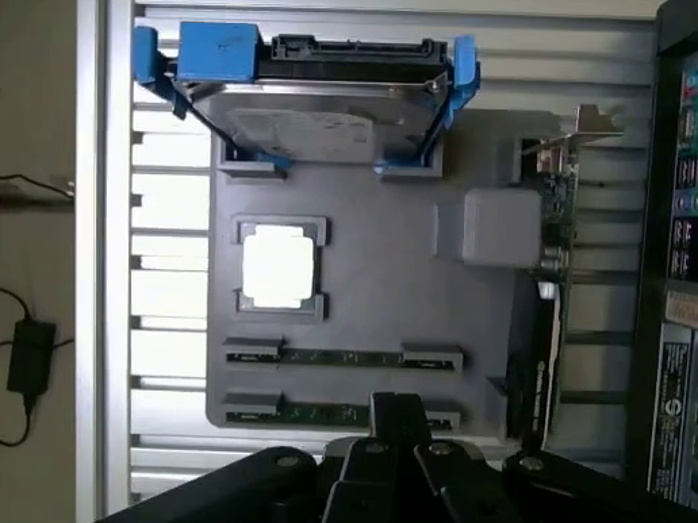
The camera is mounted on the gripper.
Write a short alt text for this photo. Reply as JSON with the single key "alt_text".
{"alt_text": "Overhead view of computer parts set in holders on a dark grey board, with a black gripper at the bottom edge."}
Please compare the silver hard drive @ (314, 111) and the grey holder @ (383, 302) and say which is nearer to the camera.
silver hard drive
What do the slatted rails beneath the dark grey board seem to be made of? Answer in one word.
Metal
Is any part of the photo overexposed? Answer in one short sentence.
Yes, the square chip and some of the slats on the left are washed out to white.
Checking: how far is the CPU @ (282, 269) from my camera right now (inches)?
12.8
Who's closer to the camera, the point at (491, 95) or the point at (203, 29)?
point at (203, 29)
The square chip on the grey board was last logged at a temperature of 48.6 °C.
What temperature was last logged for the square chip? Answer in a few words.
48.6 °C
Please determine how far apart the silver hard drive @ (314, 111) and the grey holder @ (383, 302) are. Give it in inches.
6.1
